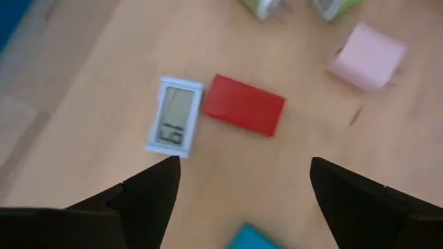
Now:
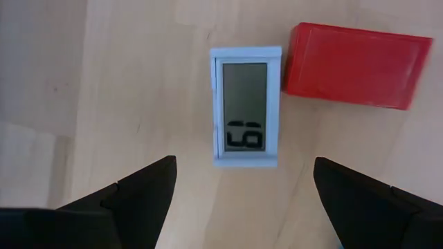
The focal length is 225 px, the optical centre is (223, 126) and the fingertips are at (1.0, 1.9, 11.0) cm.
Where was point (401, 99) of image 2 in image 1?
[269, 129]
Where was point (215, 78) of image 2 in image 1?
[161, 93]
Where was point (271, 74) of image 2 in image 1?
[195, 98]
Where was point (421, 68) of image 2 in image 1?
[279, 113]
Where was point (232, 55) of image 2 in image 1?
[174, 82]
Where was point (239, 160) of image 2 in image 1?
[163, 149]
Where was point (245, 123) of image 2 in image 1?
[173, 126]
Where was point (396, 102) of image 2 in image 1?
[267, 130]
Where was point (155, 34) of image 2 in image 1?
[133, 63]
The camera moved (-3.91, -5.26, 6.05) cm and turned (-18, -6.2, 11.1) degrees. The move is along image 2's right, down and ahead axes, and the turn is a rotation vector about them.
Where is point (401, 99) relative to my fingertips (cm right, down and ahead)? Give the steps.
In image 1: (269, 129)
Lens distortion: small
With the camera's turn undone = (269, 129) rotated by (18, 6.2, -11.1) degrees = (291, 43)
Parallax in x = 291 − 401 = -110 px
Pixels from centre = 291 − 223 = 68 px
Depth = (focal length × move right − pixels from centre × move ahead) ÷ parallax = (225 × (-3.91) − 68 × 6.05) ÷ (-110) = (-879.75 − 411.4) ÷ (-110) = -1291.15 ÷ (-110) = 11.7 cm
Right of the camera ≈ 9.4 cm
Down from the camera ≈ -1.5 cm
From the fingertips = (right, down, depth) − fingertips = (9.4, -1.5, 11.7) − (1.0, 1.9, 11.0) = (8.4, -3.4, 0.7) cm
Between the fingers? no
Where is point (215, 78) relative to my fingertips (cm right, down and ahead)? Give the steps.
In image 1: (161, 93)
Lens distortion: small
With the camera's turn undone = (161, 93) rotated by (18, 6.2, -11.1) degrees = (169, 29)
Parallax in y = 29 − 78 = -49 px
Pixels from centre = 29 − 126 = -97 px
Depth = (focal length × move down − pixels from centre × move ahead) ÷ parallax = (225 × (-5.26) − (-97) × 6.05) ÷ (-49) = (-1183.5 − (-586.85)) ÷ (-49) = -596.65 ÷ (-49) = 12.2 cm
Right of the camera = (x − centre x) × depth ÷ focal length = (215 − 223) × 12.2 ÷ 225 = -0.4 cm
Down from the camera = (y − centre y) × depth ÷ focal length = (78 − 126) × 12.2 ÷ 225 = -2.6 cm
From the fingertips = (right, down, depth) − fingertips = (-0.4, -2.6, 12.2) − (1.0, 1.9, 11.0) = (-1.4, -4.5, 1.2) cm
Between the fingers? no
